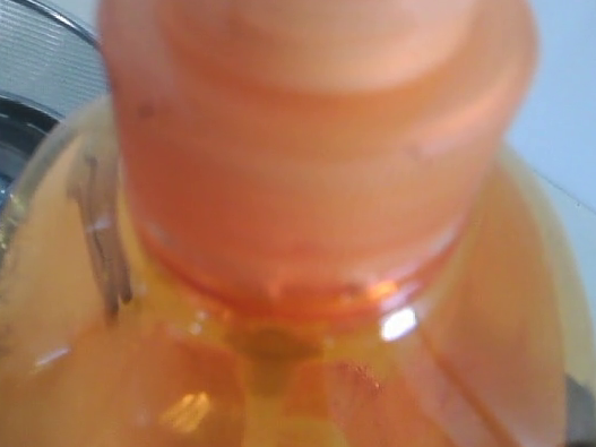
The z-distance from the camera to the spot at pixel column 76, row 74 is 10 inches.
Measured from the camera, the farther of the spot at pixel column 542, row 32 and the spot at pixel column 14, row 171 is the spot at pixel column 542, row 32.
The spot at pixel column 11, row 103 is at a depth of 8 inches.
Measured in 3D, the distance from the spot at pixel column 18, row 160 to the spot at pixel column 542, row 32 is 13 inches.
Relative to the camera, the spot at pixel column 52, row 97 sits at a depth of 10 inches.
